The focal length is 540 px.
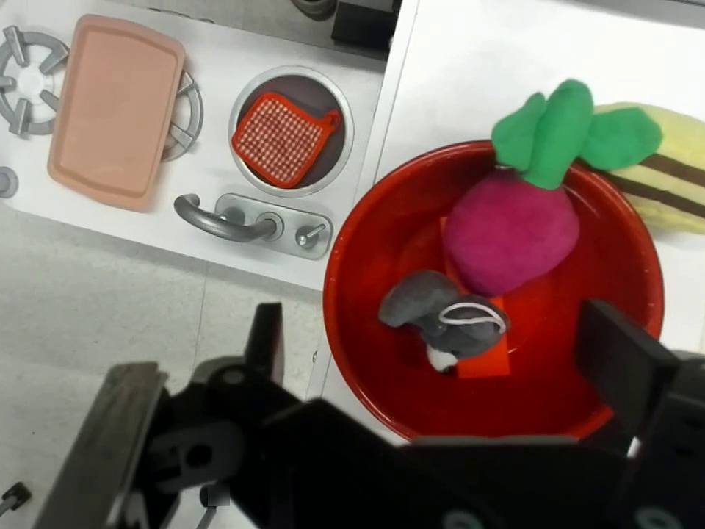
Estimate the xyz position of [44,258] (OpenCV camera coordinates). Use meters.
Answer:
(-0.744, -0.013, 1.278)

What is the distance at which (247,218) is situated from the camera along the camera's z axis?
718 mm

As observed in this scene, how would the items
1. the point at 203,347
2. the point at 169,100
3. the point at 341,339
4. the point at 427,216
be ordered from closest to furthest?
the point at 341,339 < the point at 427,216 < the point at 169,100 < the point at 203,347

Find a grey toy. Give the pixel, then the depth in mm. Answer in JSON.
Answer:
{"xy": [465, 333], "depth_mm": 275}

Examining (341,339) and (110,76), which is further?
(110,76)

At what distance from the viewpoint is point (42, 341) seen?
51.78 inches

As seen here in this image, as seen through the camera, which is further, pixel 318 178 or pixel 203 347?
pixel 203 347

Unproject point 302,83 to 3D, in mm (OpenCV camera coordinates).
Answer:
(-65, -237, 703)

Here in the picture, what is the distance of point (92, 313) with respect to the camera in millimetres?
1293

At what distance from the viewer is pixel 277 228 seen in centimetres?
71.4

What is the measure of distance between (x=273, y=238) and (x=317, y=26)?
24.16 inches

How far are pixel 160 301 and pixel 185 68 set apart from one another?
71.2cm

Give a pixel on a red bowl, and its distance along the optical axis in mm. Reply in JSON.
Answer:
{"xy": [548, 400], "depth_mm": 295}

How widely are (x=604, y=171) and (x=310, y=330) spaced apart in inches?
40.27

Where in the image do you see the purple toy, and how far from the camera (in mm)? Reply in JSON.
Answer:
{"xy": [512, 231], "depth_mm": 248}

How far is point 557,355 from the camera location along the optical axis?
0.997ft

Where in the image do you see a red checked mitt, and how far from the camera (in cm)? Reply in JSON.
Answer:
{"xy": [283, 139], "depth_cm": 72.2}

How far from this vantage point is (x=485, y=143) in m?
0.258

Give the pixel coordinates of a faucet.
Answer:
(232, 225)

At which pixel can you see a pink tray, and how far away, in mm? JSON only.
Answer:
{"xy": [115, 114], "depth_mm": 695}

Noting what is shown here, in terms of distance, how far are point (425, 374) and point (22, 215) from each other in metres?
1.274

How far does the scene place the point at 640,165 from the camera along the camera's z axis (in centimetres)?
25.5

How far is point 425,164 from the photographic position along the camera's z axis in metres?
0.262
